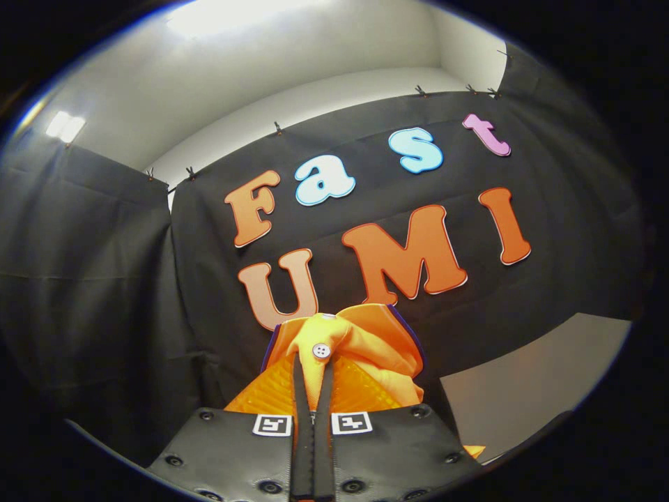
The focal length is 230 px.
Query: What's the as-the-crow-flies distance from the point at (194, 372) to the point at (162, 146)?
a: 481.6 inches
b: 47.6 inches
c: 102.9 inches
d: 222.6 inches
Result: c
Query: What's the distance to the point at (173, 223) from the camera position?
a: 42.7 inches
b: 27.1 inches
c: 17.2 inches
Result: a
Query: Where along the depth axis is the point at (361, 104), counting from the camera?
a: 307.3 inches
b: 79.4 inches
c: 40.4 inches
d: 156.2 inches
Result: c
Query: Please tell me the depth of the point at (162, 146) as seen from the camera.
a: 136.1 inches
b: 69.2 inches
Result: b
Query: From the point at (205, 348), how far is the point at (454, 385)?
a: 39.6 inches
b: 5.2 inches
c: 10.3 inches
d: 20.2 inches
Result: a
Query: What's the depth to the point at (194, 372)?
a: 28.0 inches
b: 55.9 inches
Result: a
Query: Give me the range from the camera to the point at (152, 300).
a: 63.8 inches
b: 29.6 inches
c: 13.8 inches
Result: b
